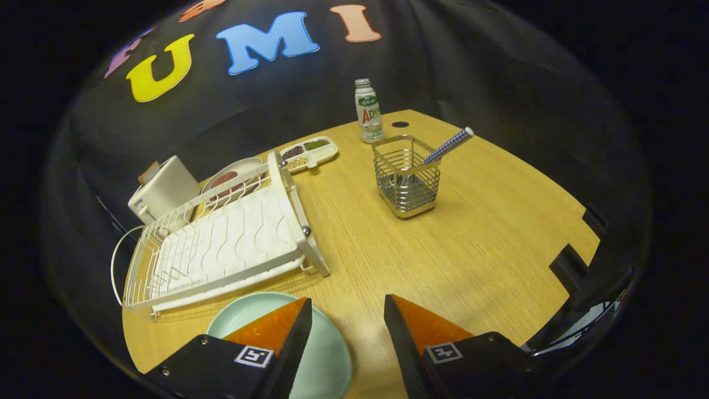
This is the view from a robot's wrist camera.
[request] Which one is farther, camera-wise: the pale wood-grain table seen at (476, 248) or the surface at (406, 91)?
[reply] That's the surface at (406, 91).
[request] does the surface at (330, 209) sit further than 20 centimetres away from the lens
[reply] Yes.
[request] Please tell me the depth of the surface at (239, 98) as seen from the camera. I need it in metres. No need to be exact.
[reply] The depth is 0.59 metres.
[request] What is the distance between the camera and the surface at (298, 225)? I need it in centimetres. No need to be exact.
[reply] Estimated at 19 centimetres.
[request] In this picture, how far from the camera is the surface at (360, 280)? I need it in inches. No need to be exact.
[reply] Around 9 inches.
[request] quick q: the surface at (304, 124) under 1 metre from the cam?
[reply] Yes.
